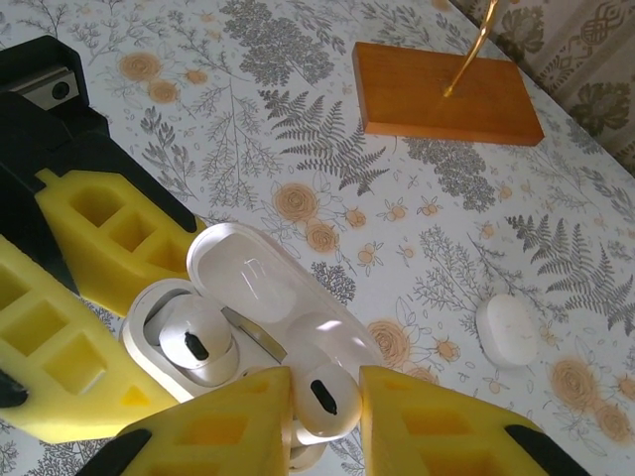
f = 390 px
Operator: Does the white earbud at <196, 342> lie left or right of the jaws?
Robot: left
